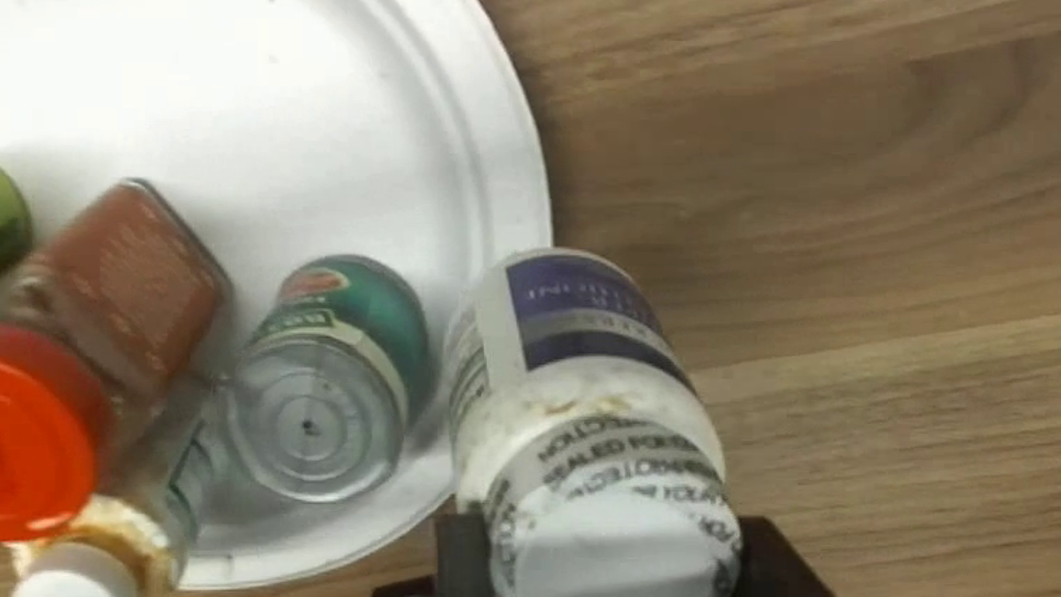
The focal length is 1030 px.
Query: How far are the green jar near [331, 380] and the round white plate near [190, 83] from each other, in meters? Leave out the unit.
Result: 0.094
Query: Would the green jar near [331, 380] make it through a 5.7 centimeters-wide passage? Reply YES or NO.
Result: YES
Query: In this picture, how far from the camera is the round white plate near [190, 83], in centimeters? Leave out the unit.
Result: 27.1
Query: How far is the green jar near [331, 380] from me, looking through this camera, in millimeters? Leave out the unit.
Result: 242
